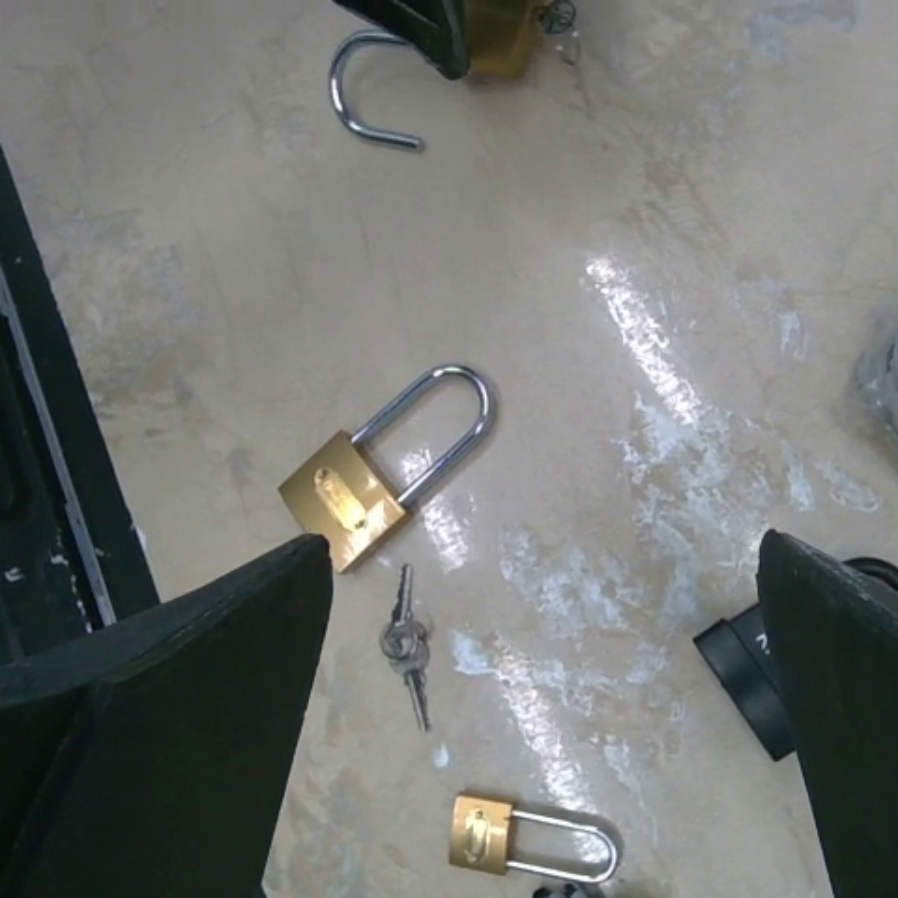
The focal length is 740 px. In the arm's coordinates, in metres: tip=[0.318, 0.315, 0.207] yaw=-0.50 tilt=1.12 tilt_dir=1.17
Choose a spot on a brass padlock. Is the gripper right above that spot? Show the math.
Brass padlock: at (339, 496)
Spot straight below the gripper: (633, 595)
Gap right in the picture ~ -0.139 m
Gap up in the picture ~ 0.047 m
Picture right, in the arm's axes = (cos(yaw), sin(yaw)) = (cos(-0.50), sin(-0.50)) = (0.878, -0.479)
Picture up, in the arm's axes = (-sin(yaw), cos(yaw)) = (0.479, 0.878)
Move = gap right * picture right + gap up * picture up = -0.139 * (0.878, -0.479) + 0.047 * (0.479, 0.878) = (-0.100, 0.108) m
Target = tip + move = (0.318, 0.315) + (-0.100, 0.108) = (0.218, 0.423) m
Length of the move = sqrt((-0.100)**2 + 0.108**2) = 0.147 m
Lined up (within 0.02 m)? 0.147 >= 0.02, so no
